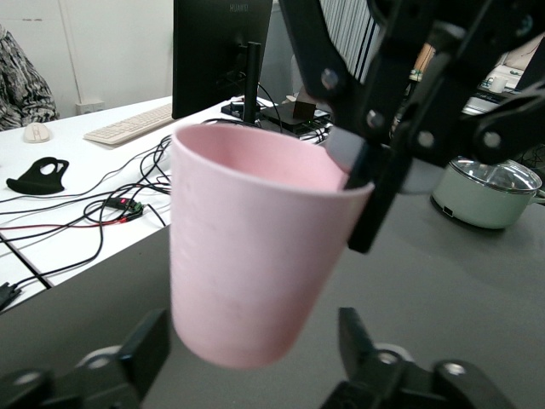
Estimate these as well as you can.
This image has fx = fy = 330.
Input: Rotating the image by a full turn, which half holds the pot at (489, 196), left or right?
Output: right
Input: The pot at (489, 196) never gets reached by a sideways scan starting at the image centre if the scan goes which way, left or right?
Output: left
